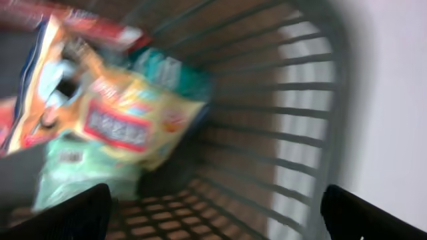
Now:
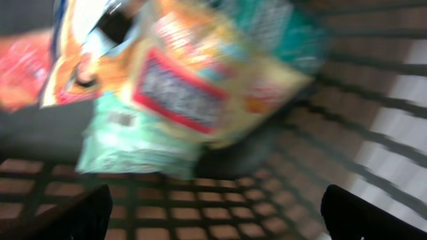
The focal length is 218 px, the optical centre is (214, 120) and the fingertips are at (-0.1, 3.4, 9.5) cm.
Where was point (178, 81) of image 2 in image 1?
[113, 118]
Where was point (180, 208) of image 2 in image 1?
[138, 228]
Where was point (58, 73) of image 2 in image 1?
[24, 124]
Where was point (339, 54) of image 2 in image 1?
[226, 86]
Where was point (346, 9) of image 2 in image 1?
[220, 59]
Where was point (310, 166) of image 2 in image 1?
[234, 168]
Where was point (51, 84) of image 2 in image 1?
[16, 134]
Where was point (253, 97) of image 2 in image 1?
[168, 121]
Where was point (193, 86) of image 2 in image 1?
[124, 120]
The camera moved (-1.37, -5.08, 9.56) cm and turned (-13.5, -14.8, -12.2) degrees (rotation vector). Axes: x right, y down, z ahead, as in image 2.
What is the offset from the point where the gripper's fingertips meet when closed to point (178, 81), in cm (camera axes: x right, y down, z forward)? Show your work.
Match in image 1: (113, 118)
Lens distortion: small
With the camera's turn undone = (113, 118) rotated by (13.5, 14.8, 12.2) degrees = (180, 53)
Disparity in y = 53 − 81 = -28 px
Pixels from centre = 53 − 120 = -67 px
Depth = (focal length × move down − pixels from centre × move ahead) ÷ disparity = (218 × (-5.08) − (-67) × 9.56) ÷ (-28) = (-1107.44 − (-640.52)) ÷ (-28) = -466.92 ÷ (-28) = 16.7 cm
Right of the camera = (x − centre x) × depth ÷ focal length = (178 − 214) × 16.7 ÷ 218 = -2.8 cm
Down from the camera = (y − centre y) × depth ÷ focal length = (81 − 120) × 16.7 ÷ 218 = -3.0 cm
From the fingertips = (right, down, depth) − fingertips = (-2.8, -3.0, 16.7) − (-0.1, 3.4, 9.5) = (-2.7, -6.4, 7.2) cm
Would closing now pinch that exact spot? no
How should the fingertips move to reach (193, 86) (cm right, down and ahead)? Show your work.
Match in image 1: (124, 120)
Lens distortion: small
With the camera's turn undone = (124, 120) rotated by (13.5, 14.8, 12.2) degrees = (190, 57)
Disparity in y = 57 − 86 = -29 px
Pixels from centre = 57 − 120 = -63 px
Depth = (focal length × move down − pixels from centre × move ahead) ÷ disparity = (218 × (-5.08) − (-63) × 9.56) ÷ (-29) = (-1107.44 − (-602.28)) ÷ (-29) = -505.16 ÷ (-29) = 17.4 cm
Right of the camera = (x − centre x) × depth ÷ focal length = (193 − 214) × 17.4 ÷ 218 = -1.7 cm
Down from the camera = (y − centre y) × depth ÷ focal length = (86 − 120) × 17.4 ÷ 218 = -2.7 cm
From the fingertips = (right, down, depth) − fingertips = (-1.7, -2.7, 17.4) − (-0.1, 3.4, 9.5) = (-1.6, -6.1, 7.9) cm
Would closing now pinch that exact spot? no
